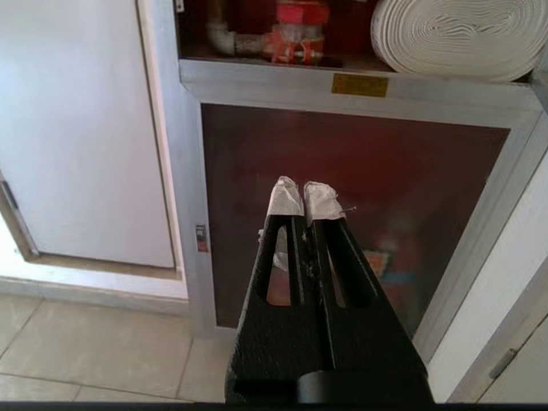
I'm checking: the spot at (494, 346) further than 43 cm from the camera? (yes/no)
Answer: yes
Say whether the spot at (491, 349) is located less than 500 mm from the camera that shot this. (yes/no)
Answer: no
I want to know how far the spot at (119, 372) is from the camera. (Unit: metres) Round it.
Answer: about 1.18 m
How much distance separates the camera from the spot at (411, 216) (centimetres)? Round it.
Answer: about 77 cm
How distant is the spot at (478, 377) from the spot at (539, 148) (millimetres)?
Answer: about 564 mm
